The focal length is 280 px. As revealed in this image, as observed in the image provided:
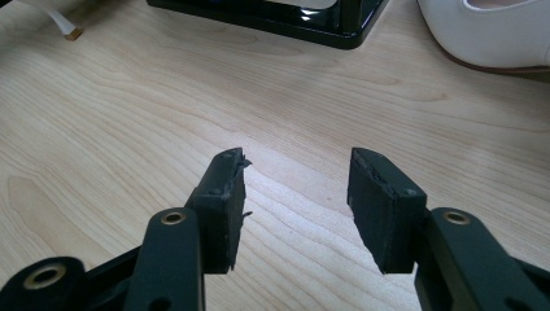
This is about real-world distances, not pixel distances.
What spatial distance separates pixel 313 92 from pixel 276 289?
5.59 inches

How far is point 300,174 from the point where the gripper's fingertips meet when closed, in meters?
0.074

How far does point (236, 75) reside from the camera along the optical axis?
9.67 inches

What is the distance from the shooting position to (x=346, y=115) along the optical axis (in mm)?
202

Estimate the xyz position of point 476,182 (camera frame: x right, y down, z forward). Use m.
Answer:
(0.117, 0.016, 0.162)

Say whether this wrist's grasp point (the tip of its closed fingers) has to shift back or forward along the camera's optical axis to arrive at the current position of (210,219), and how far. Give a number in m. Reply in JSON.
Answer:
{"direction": "back", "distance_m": 0.040}

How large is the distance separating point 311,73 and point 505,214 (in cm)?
15.8

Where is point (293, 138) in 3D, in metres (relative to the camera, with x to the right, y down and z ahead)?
(0.014, -0.012, 0.201)

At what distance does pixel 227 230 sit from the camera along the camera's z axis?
7.3 cm

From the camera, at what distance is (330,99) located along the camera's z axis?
0.213 m

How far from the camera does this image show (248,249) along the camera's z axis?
0.547 feet

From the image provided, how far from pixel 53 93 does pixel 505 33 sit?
1.241ft

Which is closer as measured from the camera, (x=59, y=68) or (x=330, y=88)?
(x=330, y=88)

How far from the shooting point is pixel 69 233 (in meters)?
0.195

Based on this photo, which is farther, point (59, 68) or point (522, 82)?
point (59, 68)

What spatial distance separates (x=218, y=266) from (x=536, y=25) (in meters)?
0.202

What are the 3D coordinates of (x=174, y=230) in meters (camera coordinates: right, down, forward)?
(-0.023, 0.017, 0.065)

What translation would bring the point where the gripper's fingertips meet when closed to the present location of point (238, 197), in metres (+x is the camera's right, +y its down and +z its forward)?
(-0.020, 0.006, -0.026)

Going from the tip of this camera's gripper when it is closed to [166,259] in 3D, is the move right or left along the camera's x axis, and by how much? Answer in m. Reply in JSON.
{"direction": "left", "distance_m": 0.030}

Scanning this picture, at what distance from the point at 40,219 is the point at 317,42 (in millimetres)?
259

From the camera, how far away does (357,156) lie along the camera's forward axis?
0.309ft

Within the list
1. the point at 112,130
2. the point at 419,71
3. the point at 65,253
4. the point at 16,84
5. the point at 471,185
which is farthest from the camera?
the point at 16,84

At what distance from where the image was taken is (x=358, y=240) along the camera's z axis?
0.158 m

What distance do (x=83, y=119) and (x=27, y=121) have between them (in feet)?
0.210

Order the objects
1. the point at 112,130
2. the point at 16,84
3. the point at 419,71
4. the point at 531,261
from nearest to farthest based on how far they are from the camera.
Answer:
the point at 531,261 → the point at 419,71 → the point at 112,130 → the point at 16,84

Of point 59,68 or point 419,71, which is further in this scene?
point 59,68

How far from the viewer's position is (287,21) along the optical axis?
25.4 cm
